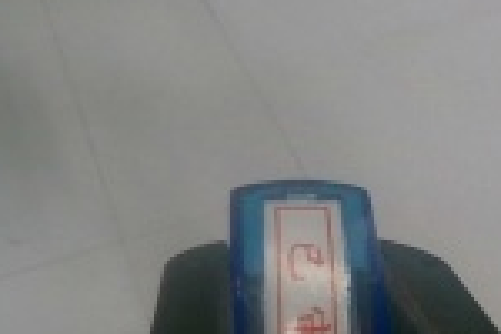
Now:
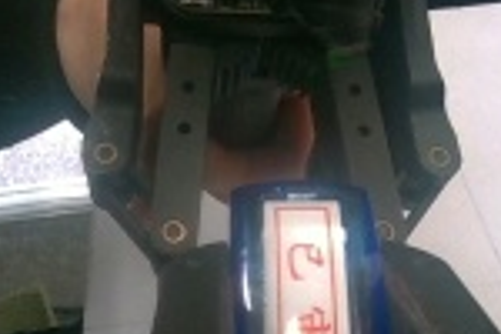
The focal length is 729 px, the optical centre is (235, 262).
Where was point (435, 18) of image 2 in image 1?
out of view
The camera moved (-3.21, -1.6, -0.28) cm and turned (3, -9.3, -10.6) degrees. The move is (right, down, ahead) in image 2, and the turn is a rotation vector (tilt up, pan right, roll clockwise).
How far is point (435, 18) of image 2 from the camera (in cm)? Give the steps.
In image 1: out of view, so can't triangulate
Depth: about 49.4 cm
